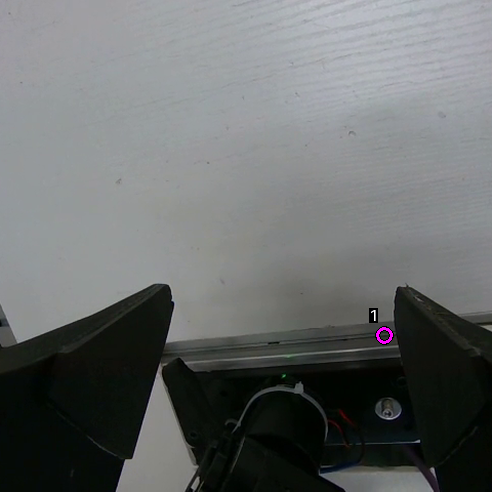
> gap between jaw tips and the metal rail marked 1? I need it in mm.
about 164 mm
